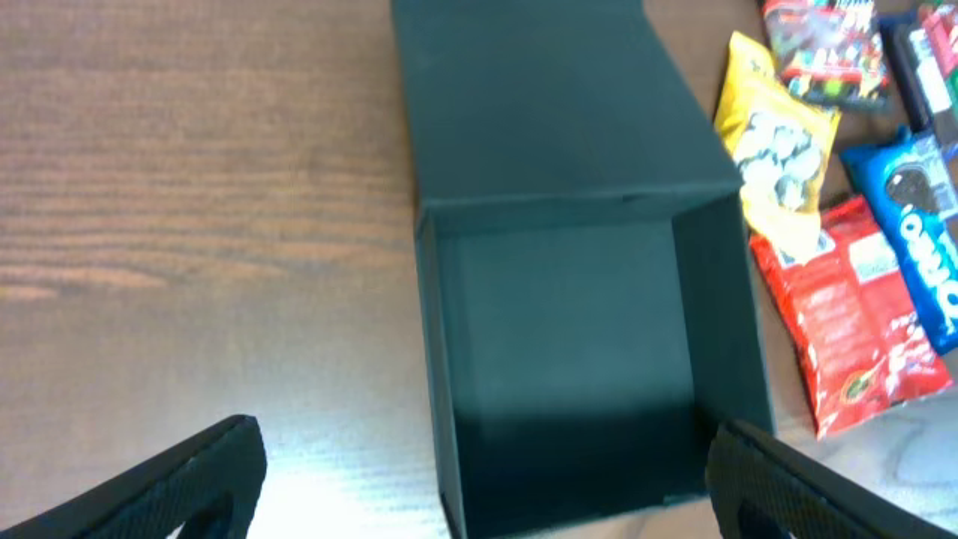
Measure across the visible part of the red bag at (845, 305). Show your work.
Real size ≈ 14.5 cm
Endpoints: (820, 236), (884, 409)
Size in pixels = √((884 − 820)² + (409 − 236)²) = 184 px
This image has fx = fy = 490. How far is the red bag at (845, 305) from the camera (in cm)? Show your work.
Depth = focal length × real size / size in pixels = 490 × 14.5 / 184 = 38.6 cm
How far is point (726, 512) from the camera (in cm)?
8.8
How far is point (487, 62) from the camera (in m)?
0.328
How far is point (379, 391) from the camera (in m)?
0.324
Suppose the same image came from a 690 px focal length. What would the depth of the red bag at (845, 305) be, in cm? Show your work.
Depth = focal length × real size / size in pixels = 690 × 14.5 / 184 = 54.4 cm
